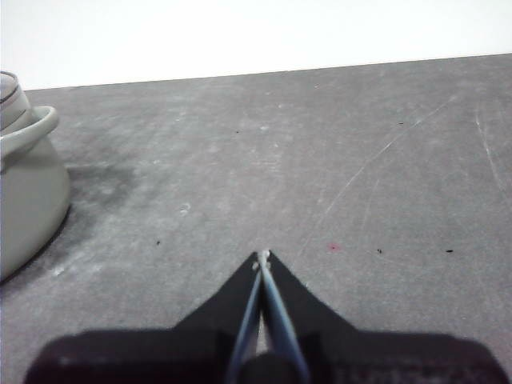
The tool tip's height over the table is 4.7 inches.
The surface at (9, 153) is 4.4 inches above the table.
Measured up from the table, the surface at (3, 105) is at 5.3 inches.
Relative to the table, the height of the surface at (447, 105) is 0.0 inches.
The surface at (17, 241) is 1.6 inches above the table.
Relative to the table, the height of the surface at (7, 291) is 0.0 inches.
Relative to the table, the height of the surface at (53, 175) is 2.5 inches.
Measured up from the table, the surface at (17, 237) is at 1.7 inches.
